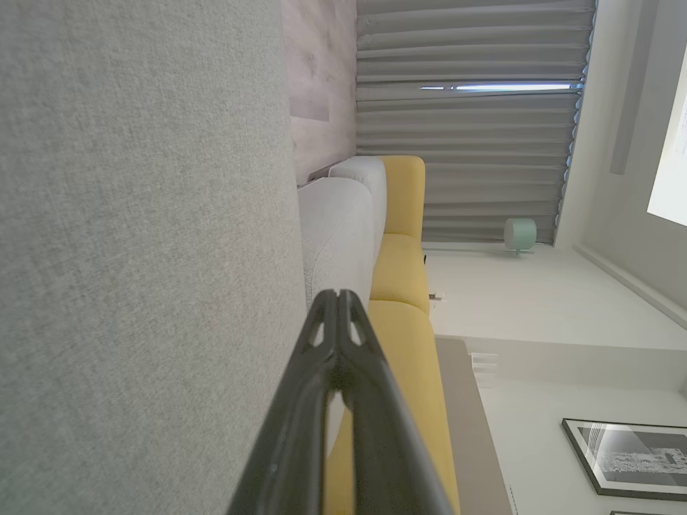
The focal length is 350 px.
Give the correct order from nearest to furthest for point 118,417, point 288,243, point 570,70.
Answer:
point 118,417 < point 288,243 < point 570,70

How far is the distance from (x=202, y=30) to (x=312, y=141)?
1.738 metres

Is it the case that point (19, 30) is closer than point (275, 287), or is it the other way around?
point (19, 30)

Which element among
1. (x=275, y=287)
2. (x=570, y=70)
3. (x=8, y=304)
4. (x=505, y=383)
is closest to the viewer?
(x=8, y=304)

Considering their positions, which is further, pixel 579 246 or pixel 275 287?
pixel 579 246

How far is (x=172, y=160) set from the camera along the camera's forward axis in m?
0.162

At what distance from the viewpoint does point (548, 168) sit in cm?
335.7

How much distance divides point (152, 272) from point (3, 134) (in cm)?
7.2

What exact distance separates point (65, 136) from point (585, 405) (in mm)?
2346

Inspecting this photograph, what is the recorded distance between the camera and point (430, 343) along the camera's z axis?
1467mm

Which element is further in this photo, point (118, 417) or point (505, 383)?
point (505, 383)

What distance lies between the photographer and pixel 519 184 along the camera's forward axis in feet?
11.290

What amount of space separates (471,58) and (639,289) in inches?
91.37

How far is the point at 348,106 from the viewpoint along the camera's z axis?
2.915m

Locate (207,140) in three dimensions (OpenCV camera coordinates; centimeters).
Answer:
(-7.4, -6.4, 19.1)

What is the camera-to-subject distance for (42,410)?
0.103 meters

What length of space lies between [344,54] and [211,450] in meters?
2.987

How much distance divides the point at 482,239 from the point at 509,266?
0.681 m

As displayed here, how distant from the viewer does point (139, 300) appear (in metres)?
0.142

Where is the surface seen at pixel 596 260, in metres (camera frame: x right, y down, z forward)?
(2.220, 0.029, 3.073)

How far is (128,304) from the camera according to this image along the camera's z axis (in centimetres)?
13.6

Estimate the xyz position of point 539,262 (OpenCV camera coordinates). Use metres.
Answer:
(1.748, 0.043, 3.144)

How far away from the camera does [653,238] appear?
8.311 ft
